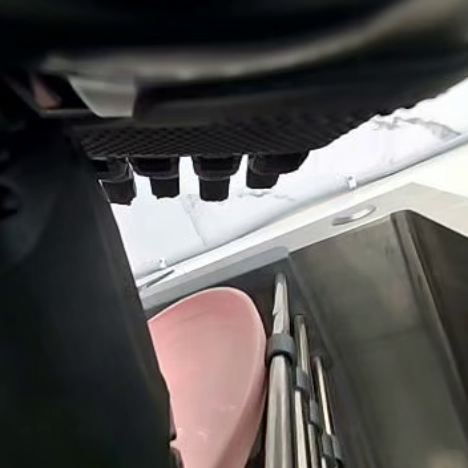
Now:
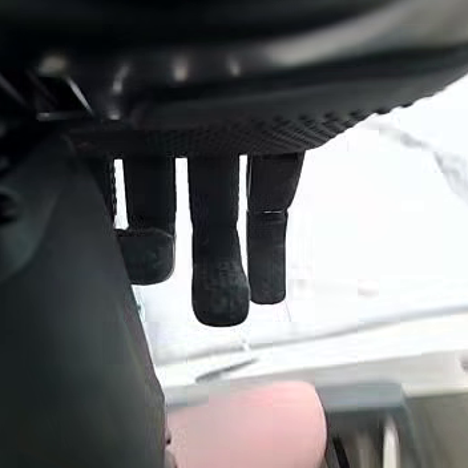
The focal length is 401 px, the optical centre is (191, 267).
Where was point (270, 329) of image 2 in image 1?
[183, 247]
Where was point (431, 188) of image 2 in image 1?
hidden
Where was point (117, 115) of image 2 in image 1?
on the gripper
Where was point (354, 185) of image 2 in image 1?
hidden
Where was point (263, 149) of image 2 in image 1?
on the gripper
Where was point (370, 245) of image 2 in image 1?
hidden
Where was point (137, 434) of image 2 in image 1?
on the gripper
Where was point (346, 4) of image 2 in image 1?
on the gripper
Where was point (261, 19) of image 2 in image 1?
on the gripper
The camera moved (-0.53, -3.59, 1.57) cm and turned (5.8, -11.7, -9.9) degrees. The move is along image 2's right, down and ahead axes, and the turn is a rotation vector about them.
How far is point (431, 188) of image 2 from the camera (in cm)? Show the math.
Match in image 1: hidden, so can't triangulate
Estimated depth ≈ 31.5 cm
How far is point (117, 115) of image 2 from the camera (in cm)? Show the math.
Match in image 1: it moves with the camera, so can't triangulate
Estimated depth ≈ 5.8 cm
